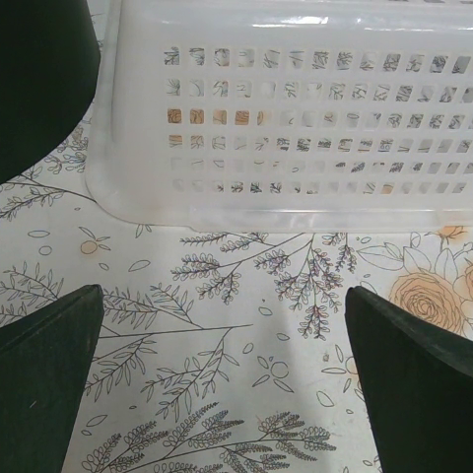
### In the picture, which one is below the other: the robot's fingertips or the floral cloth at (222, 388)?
The floral cloth at (222, 388)

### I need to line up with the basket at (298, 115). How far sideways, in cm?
3.3 cm right

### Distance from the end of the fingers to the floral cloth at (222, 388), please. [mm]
Around 66 mm

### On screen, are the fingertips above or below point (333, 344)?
Above

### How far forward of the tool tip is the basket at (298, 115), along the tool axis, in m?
Around 0.089 m

